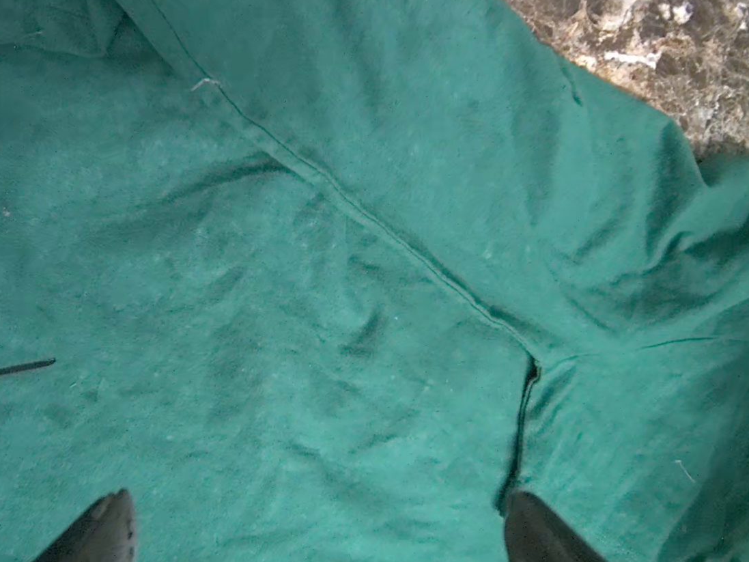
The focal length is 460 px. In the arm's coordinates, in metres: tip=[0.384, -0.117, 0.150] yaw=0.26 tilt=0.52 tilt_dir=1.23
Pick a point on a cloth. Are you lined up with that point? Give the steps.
Cloth: at (385, 278)
Going straight down, the gripper lands at: (224, 353)
Gap right in the image: about 0.083 m
Gap up in the image: about 0.032 m
Image right, in the arm's axes = (cos(yaw), sin(yaw)) = (cos(0.26), sin(0.26)) = (0.966, 0.257)
Image up, in the arm's axes = (-sin(yaw), cos(yaw)) = (-0.257, 0.966)
Move = gap right * image right + gap up * image up = 0.083 * (0.966, 0.257) + 0.032 * (-0.257, 0.966) = (0.072, 0.052) m
Target = tip + move = (0.384, -0.117) + (0.072, 0.052) = (0.456, -0.065) m
Distance to move = sqrt(0.072^2 + 0.052^2) = 0.089 m
Lined up (within 0.02 m)? 0.089 >= 0.02, so no
